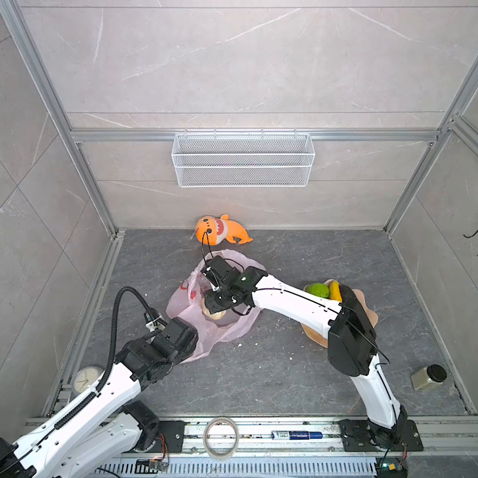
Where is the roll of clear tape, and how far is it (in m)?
(220, 418), 0.761 m
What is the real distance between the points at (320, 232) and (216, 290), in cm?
62.2
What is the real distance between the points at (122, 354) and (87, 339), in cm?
49.8
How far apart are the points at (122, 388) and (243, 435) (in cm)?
42.8
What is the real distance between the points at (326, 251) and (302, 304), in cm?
64.8
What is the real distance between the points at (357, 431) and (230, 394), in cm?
34.3
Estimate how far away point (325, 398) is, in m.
0.816
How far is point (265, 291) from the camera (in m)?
0.607
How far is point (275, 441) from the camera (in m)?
0.743
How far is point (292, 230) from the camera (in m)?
1.233
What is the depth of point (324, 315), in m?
0.540
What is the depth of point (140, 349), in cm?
54.6
